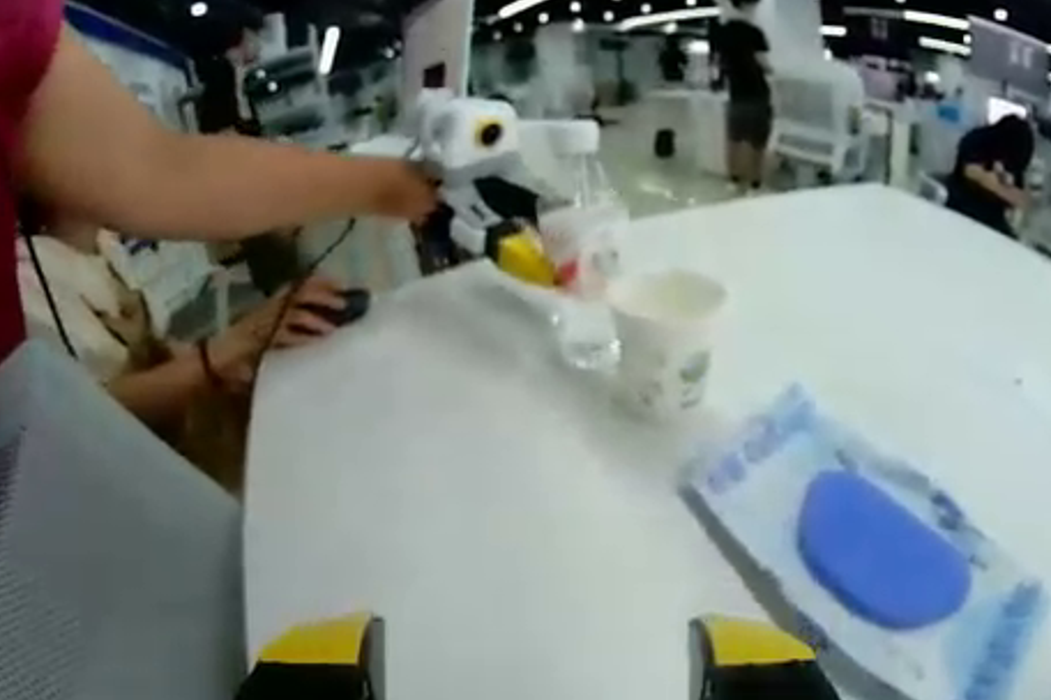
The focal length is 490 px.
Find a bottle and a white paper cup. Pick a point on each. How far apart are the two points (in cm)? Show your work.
Bottle: at (584, 229), depth ≈ 30.0 cm
White paper cup: at (671, 332), depth ≈ 25.4 cm
Difference in the image plane ≈ 8.6 cm
Depth difference = 30.0 - 25.4 = 4.6 cm
Total distance = √(difference in the image plane² + depth difference²) = √(8.6² + 4.6²) = 9.8 cm
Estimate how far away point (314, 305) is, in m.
0.473
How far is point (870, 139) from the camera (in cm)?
236.3
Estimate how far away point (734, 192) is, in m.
3.365
